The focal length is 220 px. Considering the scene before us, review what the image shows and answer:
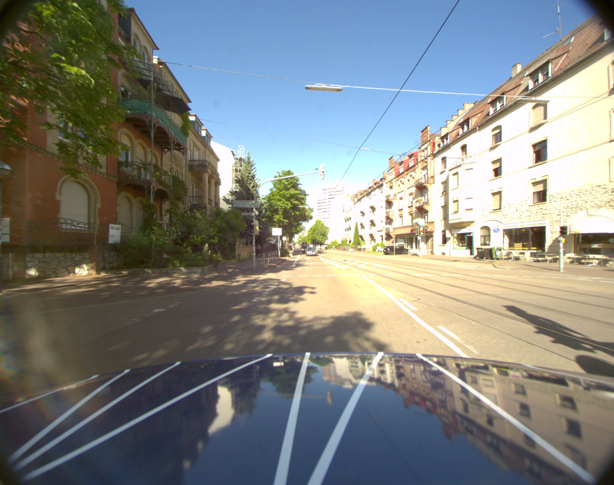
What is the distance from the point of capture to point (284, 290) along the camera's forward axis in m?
8.06

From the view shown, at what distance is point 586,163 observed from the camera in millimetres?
15761

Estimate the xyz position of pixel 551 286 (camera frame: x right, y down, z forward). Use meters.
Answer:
(9.82, 1.67, 8.70)

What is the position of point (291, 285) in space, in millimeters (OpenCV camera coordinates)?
(-713, 1703, 9012)

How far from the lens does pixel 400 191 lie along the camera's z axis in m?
42.3

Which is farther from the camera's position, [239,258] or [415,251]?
[415,251]

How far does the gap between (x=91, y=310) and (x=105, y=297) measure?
1.40 m

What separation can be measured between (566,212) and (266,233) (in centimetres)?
2713

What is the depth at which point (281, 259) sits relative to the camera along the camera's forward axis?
25099mm

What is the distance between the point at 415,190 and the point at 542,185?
1902 centimetres

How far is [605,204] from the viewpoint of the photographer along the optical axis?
14814 millimetres

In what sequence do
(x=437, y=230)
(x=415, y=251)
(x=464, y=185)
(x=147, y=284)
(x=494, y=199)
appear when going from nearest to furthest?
(x=147, y=284), (x=494, y=199), (x=464, y=185), (x=437, y=230), (x=415, y=251)

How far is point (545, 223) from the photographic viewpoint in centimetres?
1830

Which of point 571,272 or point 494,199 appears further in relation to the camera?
point 494,199

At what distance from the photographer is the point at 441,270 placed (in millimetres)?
14190

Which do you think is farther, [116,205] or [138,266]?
[116,205]

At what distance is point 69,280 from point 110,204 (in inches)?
210

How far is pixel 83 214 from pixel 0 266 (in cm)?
605

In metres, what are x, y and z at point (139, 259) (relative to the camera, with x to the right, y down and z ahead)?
(-7.91, 0.70, 10.11)

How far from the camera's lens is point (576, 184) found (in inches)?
641

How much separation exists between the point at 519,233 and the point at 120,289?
33.3 metres

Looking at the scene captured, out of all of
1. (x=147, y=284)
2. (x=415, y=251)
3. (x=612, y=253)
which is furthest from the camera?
(x=415, y=251)

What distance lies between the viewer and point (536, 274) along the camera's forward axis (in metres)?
13.4
